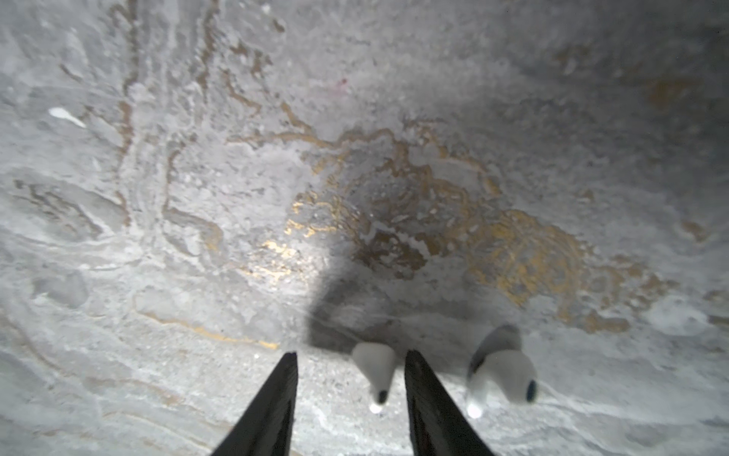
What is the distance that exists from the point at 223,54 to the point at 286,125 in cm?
2.8

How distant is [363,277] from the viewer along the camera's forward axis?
0.306 feet

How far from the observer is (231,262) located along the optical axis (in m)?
0.10

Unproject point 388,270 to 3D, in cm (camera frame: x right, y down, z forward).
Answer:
(1.2, 1.6, 9.1)

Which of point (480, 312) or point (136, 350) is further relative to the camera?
point (136, 350)

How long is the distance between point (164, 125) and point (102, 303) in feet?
0.29

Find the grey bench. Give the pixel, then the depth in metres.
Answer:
(197, 198), 0.095 metres

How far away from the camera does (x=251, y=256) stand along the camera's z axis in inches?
3.86

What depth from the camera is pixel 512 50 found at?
68 millimetres

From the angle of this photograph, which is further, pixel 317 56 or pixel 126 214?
pixel 126 214

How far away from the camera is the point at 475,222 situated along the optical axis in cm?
8.2

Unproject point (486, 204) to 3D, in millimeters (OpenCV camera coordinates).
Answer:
(42, -5, 80)

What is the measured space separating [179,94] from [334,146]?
0.181ft

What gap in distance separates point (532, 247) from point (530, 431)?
73 mm

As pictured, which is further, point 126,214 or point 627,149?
point 126,214

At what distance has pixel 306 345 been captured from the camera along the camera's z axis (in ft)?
0.35

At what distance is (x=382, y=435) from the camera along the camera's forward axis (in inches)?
4.44

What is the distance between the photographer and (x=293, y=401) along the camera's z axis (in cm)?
7.1
